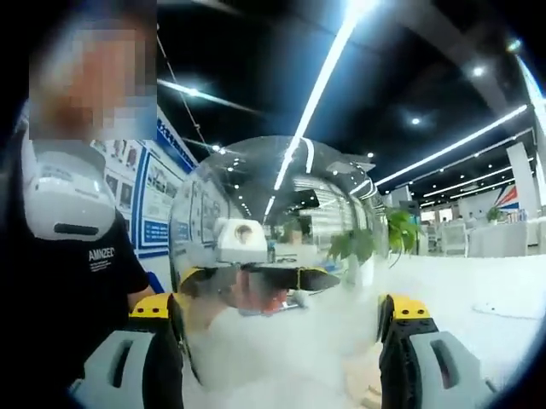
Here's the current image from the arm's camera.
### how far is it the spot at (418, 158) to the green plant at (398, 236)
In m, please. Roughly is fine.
4.2 metres

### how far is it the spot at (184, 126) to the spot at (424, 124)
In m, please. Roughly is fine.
4.3 metres

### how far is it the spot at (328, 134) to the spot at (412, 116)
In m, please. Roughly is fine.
1.7 metres

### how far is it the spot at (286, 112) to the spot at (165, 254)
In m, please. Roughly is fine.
2.7 metres

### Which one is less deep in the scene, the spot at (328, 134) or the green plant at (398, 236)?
the green plant at (398, 236)

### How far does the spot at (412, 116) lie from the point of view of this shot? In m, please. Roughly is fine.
2.2 metres

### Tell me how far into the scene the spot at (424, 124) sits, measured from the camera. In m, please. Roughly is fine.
2.2 metres

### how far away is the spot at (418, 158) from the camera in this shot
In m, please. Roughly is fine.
3.2 metres

